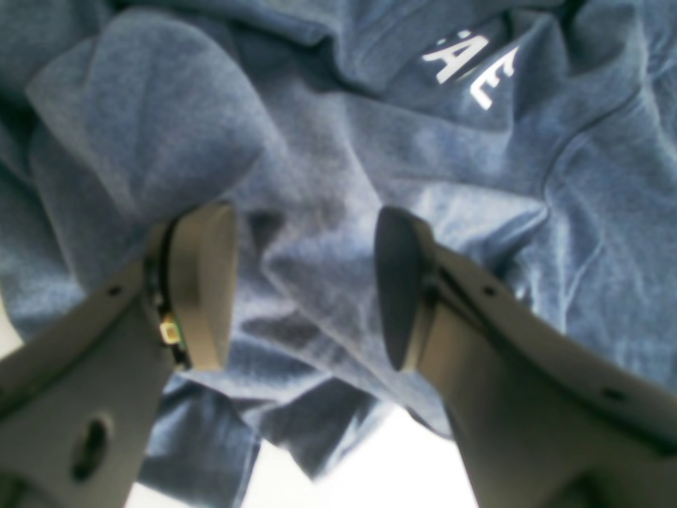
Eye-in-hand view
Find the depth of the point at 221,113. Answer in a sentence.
The distance from the camera to the point at 221,113 comes out to 0.116 metres.

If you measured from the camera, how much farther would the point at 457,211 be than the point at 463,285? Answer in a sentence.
The depth of the point at 457,211 minus the depth of the point at 463,285 comes out to 0.105 metres.

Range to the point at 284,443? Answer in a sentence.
From where the picture was taken, the point at 284,443 is about 0.176 metres away.

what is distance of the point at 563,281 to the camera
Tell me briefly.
The depth of the point at 563,281 is 0.214 metres.

